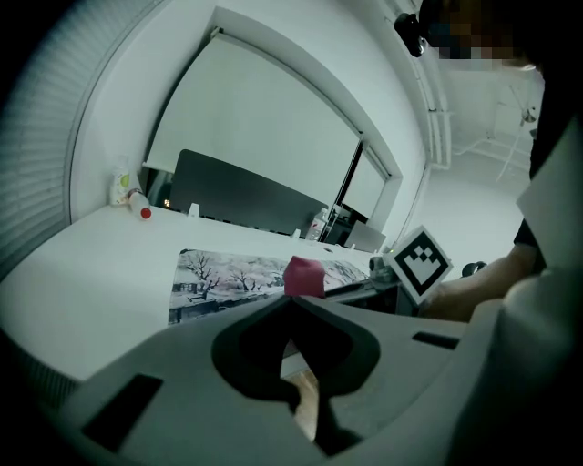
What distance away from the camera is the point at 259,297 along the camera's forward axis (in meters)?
0.273

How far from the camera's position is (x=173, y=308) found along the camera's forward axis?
0.530ft

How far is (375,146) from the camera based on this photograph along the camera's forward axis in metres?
1.126

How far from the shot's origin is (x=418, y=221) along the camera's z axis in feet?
6.782

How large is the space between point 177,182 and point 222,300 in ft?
1.585

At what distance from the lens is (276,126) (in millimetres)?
675

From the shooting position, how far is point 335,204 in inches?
49.69

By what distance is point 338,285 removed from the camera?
1.500 feet

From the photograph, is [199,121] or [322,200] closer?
[199,121]

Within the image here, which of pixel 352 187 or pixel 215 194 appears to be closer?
pixel 215 194

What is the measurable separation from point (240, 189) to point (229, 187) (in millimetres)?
51

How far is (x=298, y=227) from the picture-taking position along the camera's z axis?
0.790 m

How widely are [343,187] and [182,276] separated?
134.5 centimetres

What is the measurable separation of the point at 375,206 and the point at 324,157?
3.816 ft

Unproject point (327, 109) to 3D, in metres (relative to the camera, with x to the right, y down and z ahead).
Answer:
(0.257, -0.856, 0.769)

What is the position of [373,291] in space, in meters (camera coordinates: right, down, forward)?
(0.097, 0.072, 0.140)

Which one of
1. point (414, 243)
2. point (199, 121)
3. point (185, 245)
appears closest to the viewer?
point (414, 243)
